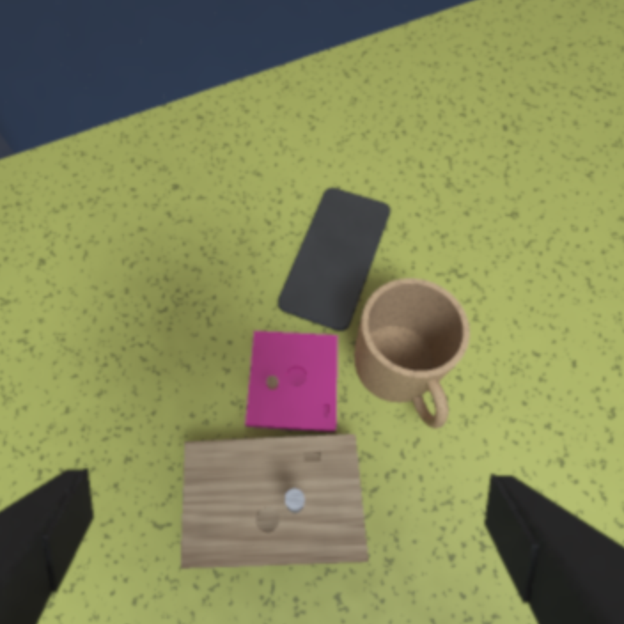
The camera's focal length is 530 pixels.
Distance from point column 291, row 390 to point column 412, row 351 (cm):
12.0 centimeters
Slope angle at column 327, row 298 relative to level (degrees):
0°
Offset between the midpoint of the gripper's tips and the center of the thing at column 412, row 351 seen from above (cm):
17.1 centimeters
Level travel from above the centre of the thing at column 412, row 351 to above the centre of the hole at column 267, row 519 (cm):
18.1 centimeters
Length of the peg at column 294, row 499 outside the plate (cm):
5.5 centimeters
